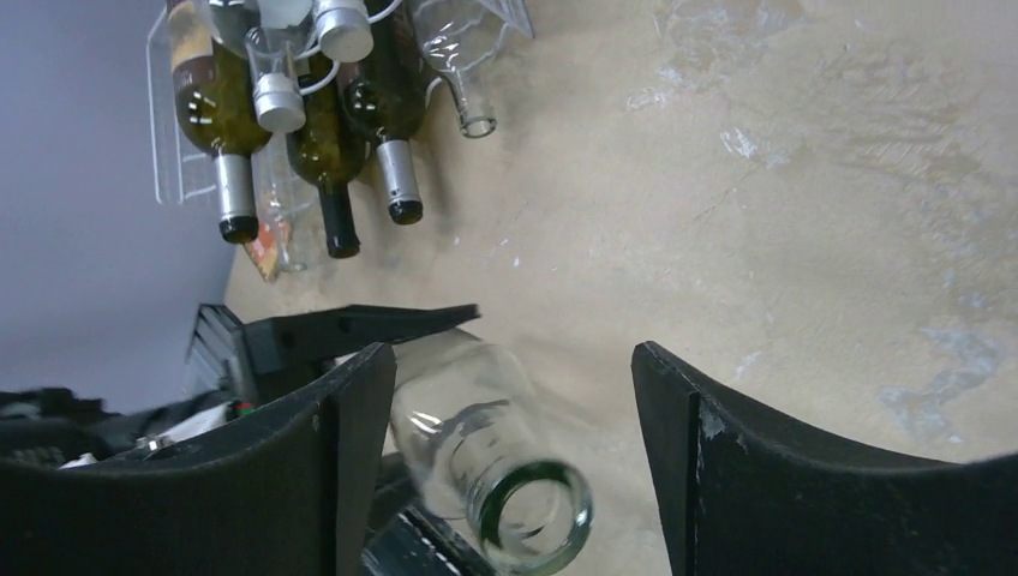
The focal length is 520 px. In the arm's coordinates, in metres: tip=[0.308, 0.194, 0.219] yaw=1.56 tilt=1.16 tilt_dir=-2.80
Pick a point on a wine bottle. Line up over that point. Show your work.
Wine bottle: pixel (221, 129)
Where the gripper would land: (735, 359)
Gap right in the picture ≈ -0.340 m
Gap up in the picture ≈ 0.186 m
Picture right, in the arm's axes = (cos(yaw), sin(yaw)) = (cos(1.56), sin(1.56)) = (0.011, 1.000)
Picture up, in the arm's axes = (-sin(yaw), cos(yaw)) = (-1.000, 0.011)
Move = gap right * picture right + gap up * picture up = -0.340 * (0.011, 1.000) + 0.186 * (-1.000, 0.011) = (-0.190, -0.338) m
New position = tip + move = (0.308, 0.194) + (-0.190, -0.338) = (0.118, -0.144) m
Distance to move = sqrt((-0.190)^2 + (-0.338)^2) = 0.388 m
Lined up before moving (within 0.02 m)? 0.388 >= 0.02, so no
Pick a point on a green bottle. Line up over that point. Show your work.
Green bottle: pixel (383, 93)
Where the gripper would land: (735, 359)
Gap right in the picture ≈ -0.256 m
Gap up in the picture ≈ 0.229 m
Picture right, in the arm's axes = (cos(yaw), sin(yaw)) = (cos(1.56), sin(1.56)) = (0.011, 1.000)
Picture up, in the arm's axes = (-sin(yaw), cos(yaw)) = (-1.000, 0.011)
Move = gap right * picture right + gap up * picture up = -0.256 * (0.011, 1.000) + 0.229 * (-1.000, 0.011) = (-0.232, -0.253) m
New position = tip + move = (0.308, 0.194) + (-0.232, -0.253) = (0.076, -0.059) m
Distance to move = sqrt((-0.232)^2 + (-0.253)^2) = 0.343 m
Lined up before moving (within 0.02 m)? 0.343 >= 0.02, so no
